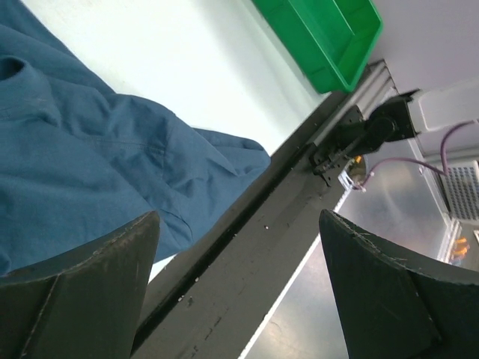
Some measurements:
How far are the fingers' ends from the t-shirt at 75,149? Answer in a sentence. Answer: Right now, the t-shirt at 75,149 is 17.1cm from the gripper tips.
